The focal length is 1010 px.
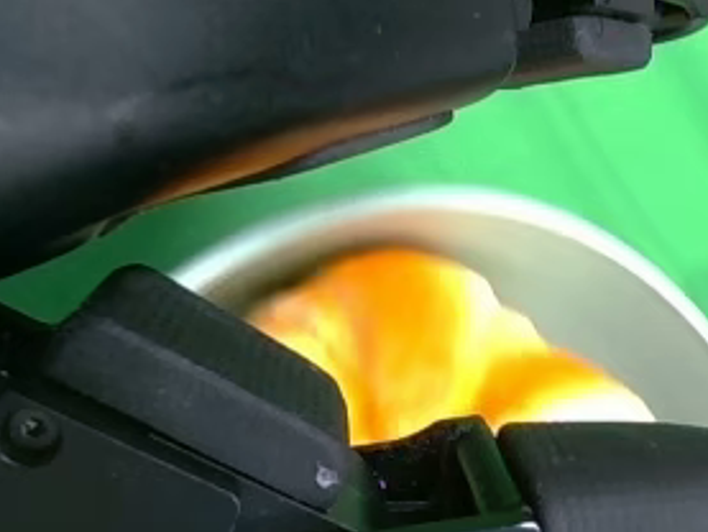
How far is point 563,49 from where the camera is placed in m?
0.110

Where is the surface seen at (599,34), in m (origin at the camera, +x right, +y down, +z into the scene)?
(0.028, -0.026, 0.112)

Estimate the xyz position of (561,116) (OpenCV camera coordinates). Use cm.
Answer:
(6.9, -5.0, 33.3)

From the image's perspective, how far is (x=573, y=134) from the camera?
335mm

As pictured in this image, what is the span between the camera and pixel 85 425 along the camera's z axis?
0.236 feet

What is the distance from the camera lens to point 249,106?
0.202ft

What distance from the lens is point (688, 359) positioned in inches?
7.12

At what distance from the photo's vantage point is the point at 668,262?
13.85 inches

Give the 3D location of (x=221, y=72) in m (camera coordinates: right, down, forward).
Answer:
(-0.007, -0.011, 0.060)

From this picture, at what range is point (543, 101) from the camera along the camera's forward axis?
33.0cm

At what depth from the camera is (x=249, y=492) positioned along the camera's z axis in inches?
2.99

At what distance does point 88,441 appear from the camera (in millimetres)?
72
